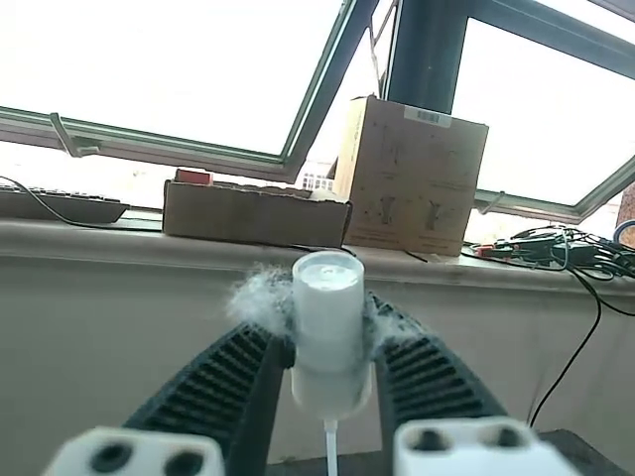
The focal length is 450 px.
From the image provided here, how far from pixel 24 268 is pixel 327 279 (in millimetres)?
406

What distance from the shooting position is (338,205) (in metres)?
0.46

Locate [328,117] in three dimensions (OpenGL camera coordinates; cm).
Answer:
(2.3, 24.1, -90.4)

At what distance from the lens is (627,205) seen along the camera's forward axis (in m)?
1.14

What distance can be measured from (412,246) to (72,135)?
65.4 cm

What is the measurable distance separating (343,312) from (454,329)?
0.53m

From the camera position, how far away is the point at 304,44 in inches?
31.68

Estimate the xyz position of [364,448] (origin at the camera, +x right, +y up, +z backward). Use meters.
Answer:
(0.062, -0.279, -0.593)

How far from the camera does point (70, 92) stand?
794 mm

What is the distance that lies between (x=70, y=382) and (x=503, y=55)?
2.659ft

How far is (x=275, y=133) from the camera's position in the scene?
935 mm

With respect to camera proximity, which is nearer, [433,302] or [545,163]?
[433,302]

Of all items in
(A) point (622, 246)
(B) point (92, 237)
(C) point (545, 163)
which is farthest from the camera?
(C) point (545, 163)

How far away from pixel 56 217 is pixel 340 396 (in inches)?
17.45

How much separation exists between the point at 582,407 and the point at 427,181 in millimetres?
472

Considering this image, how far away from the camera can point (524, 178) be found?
3.456 feet

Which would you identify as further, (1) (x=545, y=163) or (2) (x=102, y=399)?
(1) (x=545, y=163)

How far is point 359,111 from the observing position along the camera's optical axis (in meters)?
0.53

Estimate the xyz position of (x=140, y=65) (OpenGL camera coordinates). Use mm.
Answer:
(-307, 296, -779)

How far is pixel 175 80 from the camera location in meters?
0.81

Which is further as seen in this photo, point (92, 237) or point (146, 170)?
point (146, 170)

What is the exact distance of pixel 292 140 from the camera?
0.93m

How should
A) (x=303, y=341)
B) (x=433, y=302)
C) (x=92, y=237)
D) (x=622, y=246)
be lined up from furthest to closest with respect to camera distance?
(x=622, y=246), (x=433, y=302), (x=92, y=237), (x=303, y=341)
